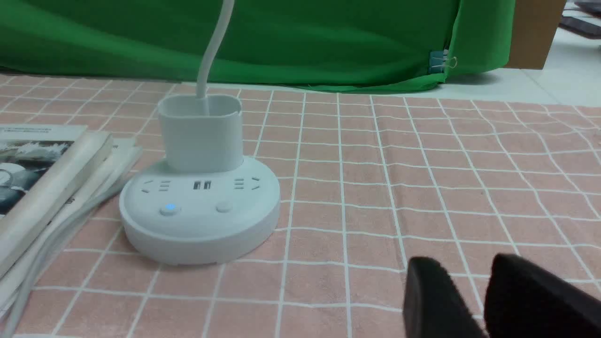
Let me know the depth of the spot at [116, 272].
~12.7in

What's the extra depth of the spot at [451, 96] beyond the spot at [567, 158]?
~5.7in

Camera distance of the spot at [435, 167]?
~18.3in

is the spot at [356, 220] more distant from the lens than the spot at [130, 269]
yes

Please report the distance between the lens and the spot at [351, 252].
~13.7in

